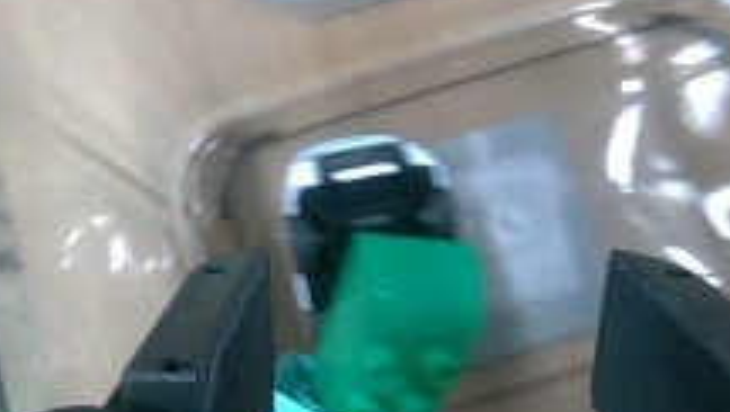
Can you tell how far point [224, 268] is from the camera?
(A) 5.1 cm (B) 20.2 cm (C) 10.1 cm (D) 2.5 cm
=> C
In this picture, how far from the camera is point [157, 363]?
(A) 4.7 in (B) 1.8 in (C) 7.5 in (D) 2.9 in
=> D
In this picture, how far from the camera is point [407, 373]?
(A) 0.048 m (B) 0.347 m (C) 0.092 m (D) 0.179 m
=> D
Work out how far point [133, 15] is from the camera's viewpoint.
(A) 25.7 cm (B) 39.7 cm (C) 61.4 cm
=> A
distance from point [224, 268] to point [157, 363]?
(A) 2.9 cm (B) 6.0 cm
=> A
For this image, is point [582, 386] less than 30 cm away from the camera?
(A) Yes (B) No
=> A
